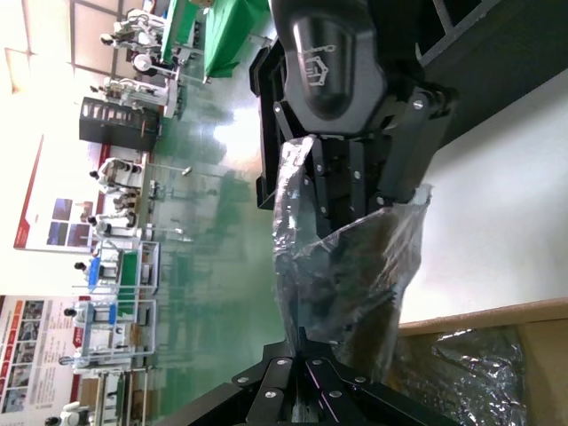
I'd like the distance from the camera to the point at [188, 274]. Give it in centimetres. Around 464.2 cm.
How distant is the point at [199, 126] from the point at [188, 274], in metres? Estimated: 2.124 m.
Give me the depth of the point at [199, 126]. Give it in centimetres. The depth is 506.8 cm.
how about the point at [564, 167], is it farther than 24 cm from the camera yes
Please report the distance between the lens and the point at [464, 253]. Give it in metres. It's about 0.432 m away.
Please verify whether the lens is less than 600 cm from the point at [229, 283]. yes
